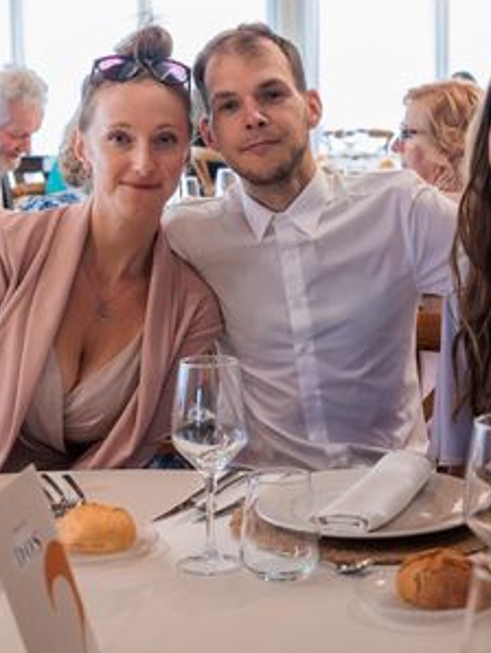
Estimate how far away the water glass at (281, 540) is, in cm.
150.8
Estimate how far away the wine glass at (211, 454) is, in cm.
150.3
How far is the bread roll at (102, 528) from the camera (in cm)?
153.6
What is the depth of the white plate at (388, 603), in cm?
136.4
